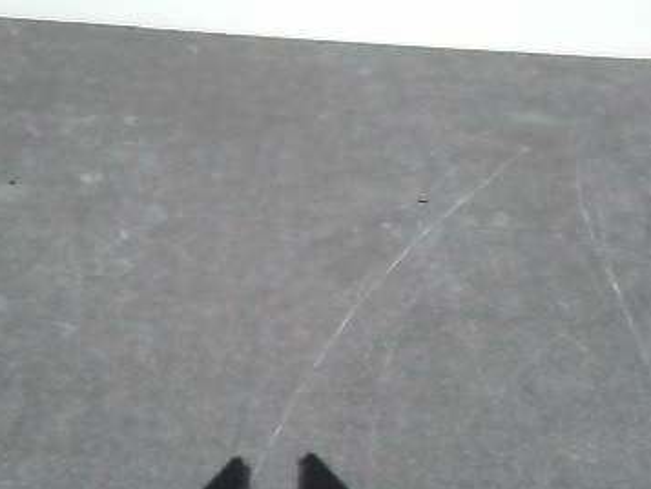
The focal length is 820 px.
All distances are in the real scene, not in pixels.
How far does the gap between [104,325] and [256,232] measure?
4.22 inches

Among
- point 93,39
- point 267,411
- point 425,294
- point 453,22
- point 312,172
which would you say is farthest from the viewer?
point 453,22

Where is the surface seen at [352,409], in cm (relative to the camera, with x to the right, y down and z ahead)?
(1.1, 6.3, 31.4)

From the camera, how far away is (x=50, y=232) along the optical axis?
394 millimetres

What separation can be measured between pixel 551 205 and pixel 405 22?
0.919 ft

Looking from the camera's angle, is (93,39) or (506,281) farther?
(93,39)

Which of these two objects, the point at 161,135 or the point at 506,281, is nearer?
the point at 506,281

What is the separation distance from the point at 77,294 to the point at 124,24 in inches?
15.33

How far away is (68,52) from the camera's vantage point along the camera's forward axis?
61.7cm

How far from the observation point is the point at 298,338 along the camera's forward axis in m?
0.35

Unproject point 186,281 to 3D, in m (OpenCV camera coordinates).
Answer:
(-0.064, 0.017, 0.373)

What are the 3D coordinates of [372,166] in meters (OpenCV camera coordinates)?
(0.029, -0.047, 0.506)

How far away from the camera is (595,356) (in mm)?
365

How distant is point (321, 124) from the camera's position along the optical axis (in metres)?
0.56

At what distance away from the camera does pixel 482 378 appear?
34.1 cm

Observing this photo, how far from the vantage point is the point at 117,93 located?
560 millimetres

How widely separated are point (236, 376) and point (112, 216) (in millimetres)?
138

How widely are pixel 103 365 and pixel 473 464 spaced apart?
0.476 feet

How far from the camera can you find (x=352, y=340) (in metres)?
0.35

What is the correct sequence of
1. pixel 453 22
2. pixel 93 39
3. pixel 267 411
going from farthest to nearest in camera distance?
1. pixel 453 22
2. pixel 93 39
3. pixel 267 411

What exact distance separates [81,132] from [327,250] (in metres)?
0.19

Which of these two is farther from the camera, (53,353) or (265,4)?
(265,4)

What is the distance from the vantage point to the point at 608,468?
0.30 meters
